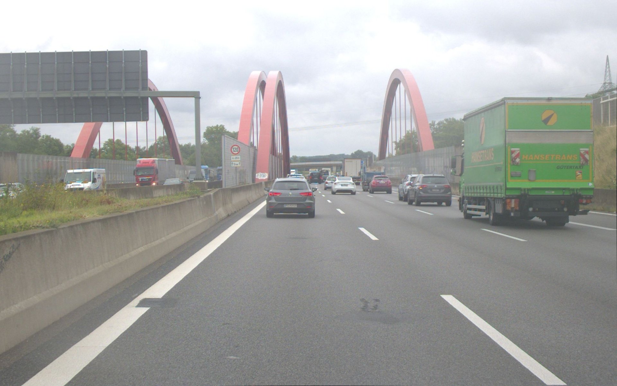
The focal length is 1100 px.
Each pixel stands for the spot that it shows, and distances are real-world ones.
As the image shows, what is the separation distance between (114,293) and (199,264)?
452 centimetres

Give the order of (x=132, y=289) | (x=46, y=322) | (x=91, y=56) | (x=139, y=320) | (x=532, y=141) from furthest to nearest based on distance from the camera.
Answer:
(x=91, y=56)
(x=532, y=141)
(x=132, y=289)
(x=139, y=320)
(x=46, y=322)

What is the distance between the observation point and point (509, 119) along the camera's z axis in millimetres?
32600

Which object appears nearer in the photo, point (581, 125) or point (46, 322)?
point (46, 322)

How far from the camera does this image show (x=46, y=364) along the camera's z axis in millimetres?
8889

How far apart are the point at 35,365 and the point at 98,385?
95 cm

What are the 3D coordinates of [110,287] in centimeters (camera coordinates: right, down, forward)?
(-247, 123, 1388)

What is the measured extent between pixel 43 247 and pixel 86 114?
68.0 m

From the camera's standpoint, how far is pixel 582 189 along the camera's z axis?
100 feet

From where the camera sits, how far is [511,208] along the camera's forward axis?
32.3 metres

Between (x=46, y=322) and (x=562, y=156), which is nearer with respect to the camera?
(x=46, y=322)

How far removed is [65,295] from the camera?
11501 mm

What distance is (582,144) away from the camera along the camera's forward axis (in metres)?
30.5

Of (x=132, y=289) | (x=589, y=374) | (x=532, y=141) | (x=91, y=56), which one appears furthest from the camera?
(x=91, y=56)

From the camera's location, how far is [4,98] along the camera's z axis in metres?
77.1

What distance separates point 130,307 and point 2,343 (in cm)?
376

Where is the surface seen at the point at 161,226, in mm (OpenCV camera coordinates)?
(-2584, 661, 19681)

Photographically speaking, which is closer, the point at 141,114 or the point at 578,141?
the point at 578,141

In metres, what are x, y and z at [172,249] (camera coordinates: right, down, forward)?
(-2.49, 1.11, 20.43)

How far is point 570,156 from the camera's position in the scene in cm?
3046

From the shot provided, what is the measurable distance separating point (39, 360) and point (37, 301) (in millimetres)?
1533

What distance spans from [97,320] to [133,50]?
221ft

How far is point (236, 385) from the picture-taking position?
806 cm
